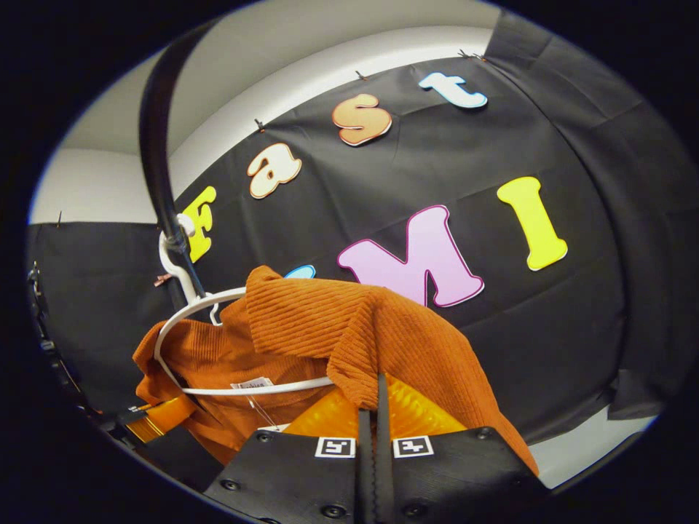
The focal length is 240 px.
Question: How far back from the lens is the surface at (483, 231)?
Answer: 53.3 cm.

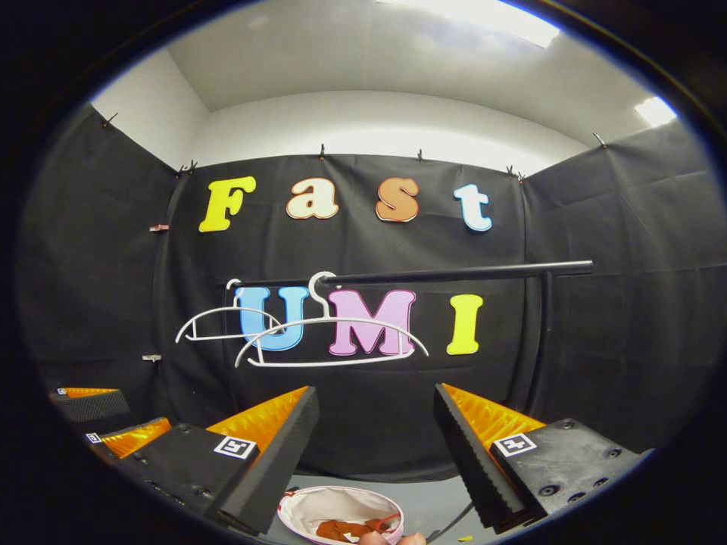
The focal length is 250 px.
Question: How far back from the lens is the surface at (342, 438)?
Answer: 82.9 cm.

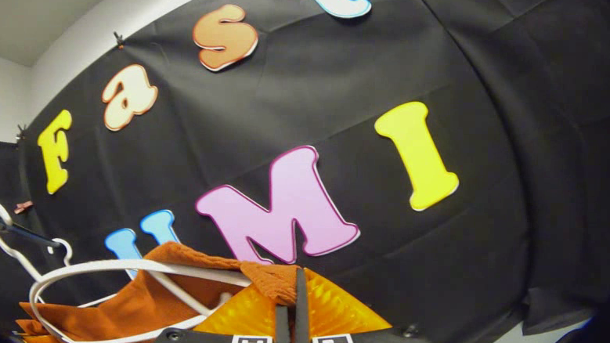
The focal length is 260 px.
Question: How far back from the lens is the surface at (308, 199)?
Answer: 55.9 cm.

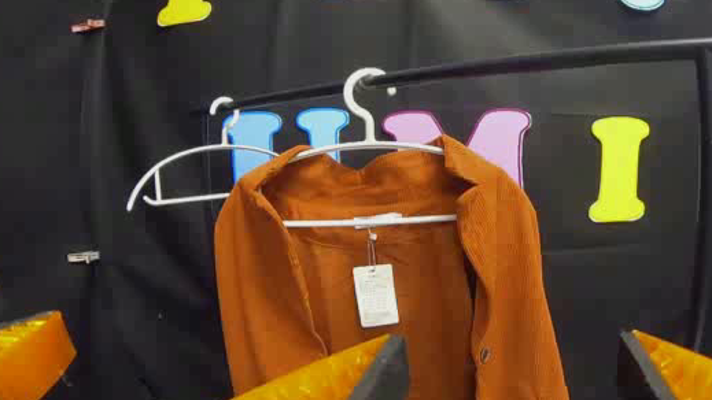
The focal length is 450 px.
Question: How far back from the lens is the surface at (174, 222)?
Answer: 111.9 cm.

